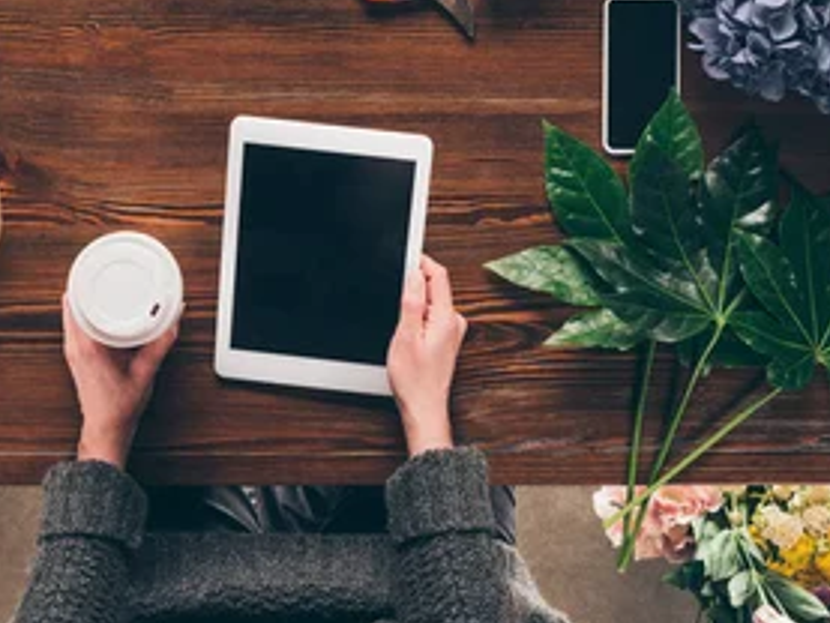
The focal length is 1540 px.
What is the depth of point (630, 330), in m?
1.302
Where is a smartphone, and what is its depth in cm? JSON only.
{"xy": [639, 64], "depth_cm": 134.7}
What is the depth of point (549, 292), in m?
1.322
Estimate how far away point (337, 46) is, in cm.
135.3
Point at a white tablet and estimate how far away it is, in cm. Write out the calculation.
Location: (319, 253)
Opposite edges: (292, 384), (343, 127)
Apparent size = √((343 - 292)² + (384 - 127)²) = 262 px
Real size ≈ 22.7 cm
Distance from the camera = focal length × real size / apparent size = 1540 × 22.7 / 262 = 133.4 cm
